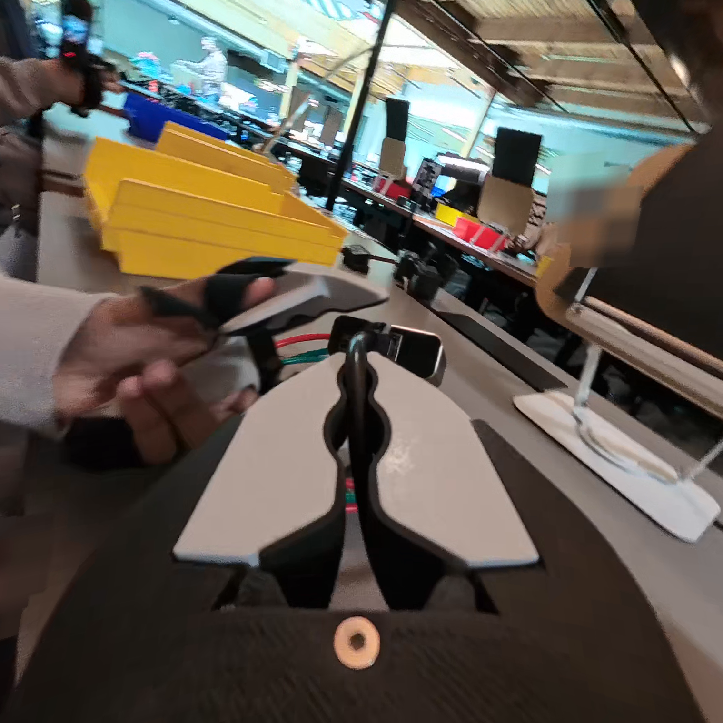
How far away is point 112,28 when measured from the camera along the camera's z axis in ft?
15.763

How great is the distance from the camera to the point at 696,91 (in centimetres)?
359.1

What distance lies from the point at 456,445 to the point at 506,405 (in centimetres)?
44.1

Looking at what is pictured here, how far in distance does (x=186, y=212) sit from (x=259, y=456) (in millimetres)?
419

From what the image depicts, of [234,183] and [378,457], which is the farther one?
[234,183]

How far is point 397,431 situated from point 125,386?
14.8 cm

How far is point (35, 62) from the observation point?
73.4 centimetres

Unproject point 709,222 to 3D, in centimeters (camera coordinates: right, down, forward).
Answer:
(34.7, -13.7, 39.2)

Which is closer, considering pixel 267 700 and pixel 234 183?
pixel 267 700

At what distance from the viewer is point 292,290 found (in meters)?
0.184

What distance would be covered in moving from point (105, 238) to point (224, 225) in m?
0.121

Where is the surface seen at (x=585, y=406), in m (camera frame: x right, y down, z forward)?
(0.310, 0.064, 0.531)

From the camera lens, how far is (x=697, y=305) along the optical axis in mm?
369

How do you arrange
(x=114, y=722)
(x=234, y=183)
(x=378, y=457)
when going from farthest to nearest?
(x=234, y=183) > (x=378, y=457) > (x=114, y=722)

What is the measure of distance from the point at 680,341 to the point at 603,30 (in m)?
7.049

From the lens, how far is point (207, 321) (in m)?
0.196

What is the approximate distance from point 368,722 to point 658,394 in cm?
259.0

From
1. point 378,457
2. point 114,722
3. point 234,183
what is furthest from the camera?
point 234,183

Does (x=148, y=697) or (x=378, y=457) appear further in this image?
(x=378, y=457)

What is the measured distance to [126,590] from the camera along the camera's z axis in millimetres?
57

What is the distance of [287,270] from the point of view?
0.189m

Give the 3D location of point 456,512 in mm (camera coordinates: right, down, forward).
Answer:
(18, 29, 72)

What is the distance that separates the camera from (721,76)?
3655 mm
